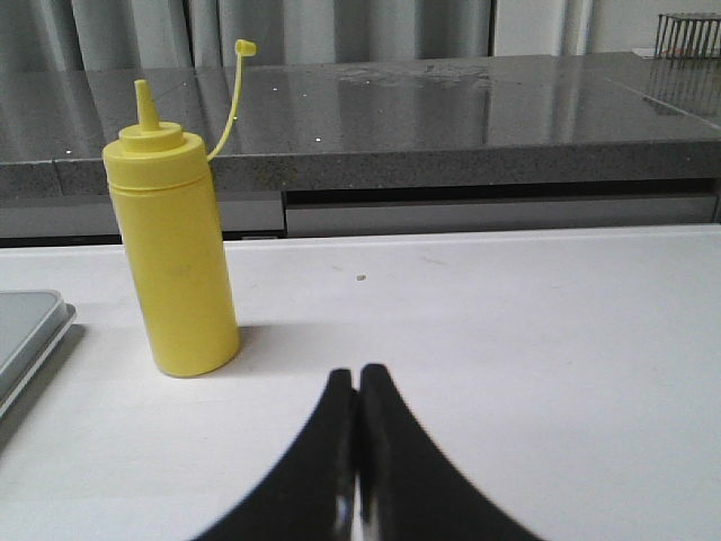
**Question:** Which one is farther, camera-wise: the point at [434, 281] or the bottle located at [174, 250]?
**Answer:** point at [434, 281]

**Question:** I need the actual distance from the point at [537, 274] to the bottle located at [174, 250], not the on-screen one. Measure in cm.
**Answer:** 32.8

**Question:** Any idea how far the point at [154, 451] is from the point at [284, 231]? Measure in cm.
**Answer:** 31.5

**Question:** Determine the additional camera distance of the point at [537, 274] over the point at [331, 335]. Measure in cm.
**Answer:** 7.2

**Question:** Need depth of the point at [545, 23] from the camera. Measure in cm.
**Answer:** 107.8

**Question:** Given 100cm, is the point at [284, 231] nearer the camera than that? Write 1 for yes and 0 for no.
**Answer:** 1

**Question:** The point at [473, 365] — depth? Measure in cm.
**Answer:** 40.4

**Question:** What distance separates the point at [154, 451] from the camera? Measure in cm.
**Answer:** 34.2

